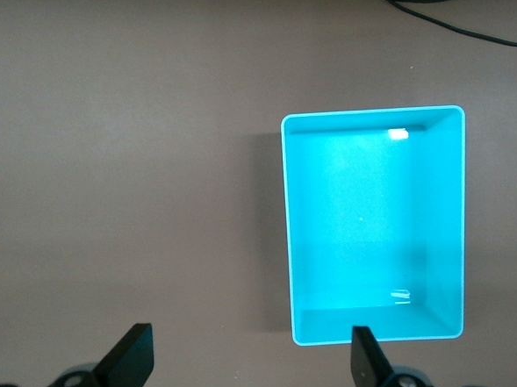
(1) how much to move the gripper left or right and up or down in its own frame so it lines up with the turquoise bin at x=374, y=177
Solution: right: 16.9 centimeters / up: 6.7 centimeters
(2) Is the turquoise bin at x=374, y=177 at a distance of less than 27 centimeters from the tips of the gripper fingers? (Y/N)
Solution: N
